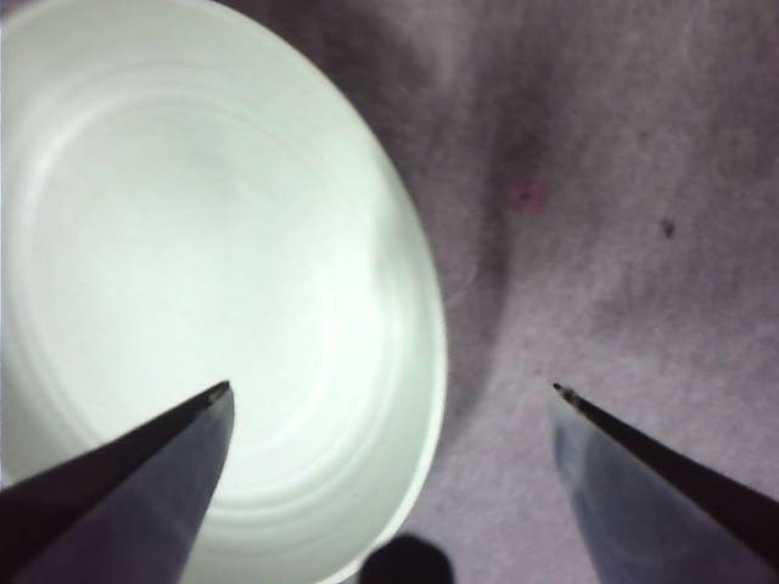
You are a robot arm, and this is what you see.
> What advance is still needed to bring the fingertips level with the plate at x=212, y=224? Round it.
Approx. 0.07 metres.
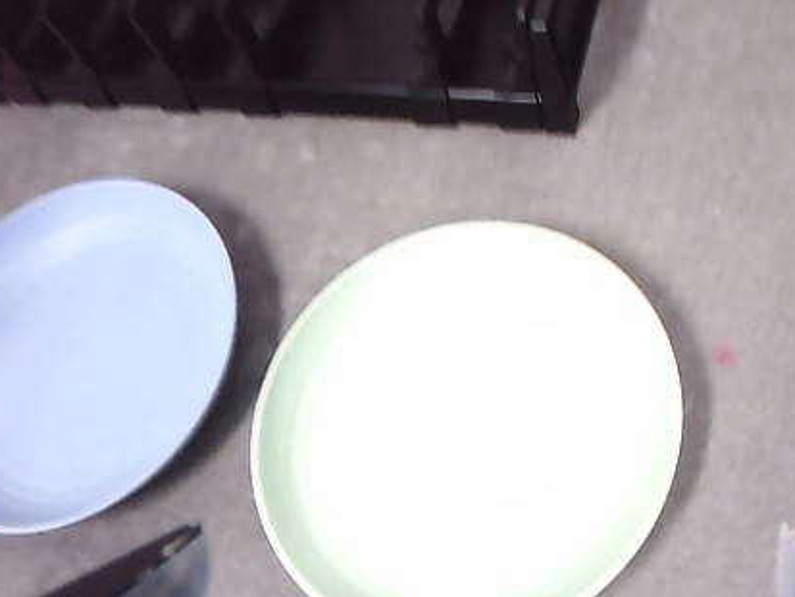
> What advance is still needed to bring the fingertips level with the plate at x=468, y=416? Round it.
Approx. 0.27 metres.
